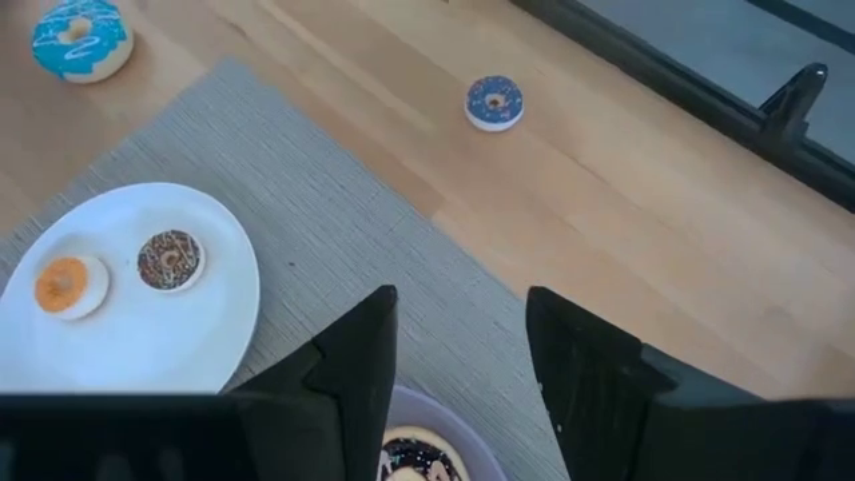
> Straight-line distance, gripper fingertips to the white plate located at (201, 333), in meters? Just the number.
0.28
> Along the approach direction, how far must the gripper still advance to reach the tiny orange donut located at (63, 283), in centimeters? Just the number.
19
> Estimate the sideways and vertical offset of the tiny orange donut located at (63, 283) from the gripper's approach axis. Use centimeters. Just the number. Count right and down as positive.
(-29, 9)
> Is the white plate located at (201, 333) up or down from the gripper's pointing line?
down
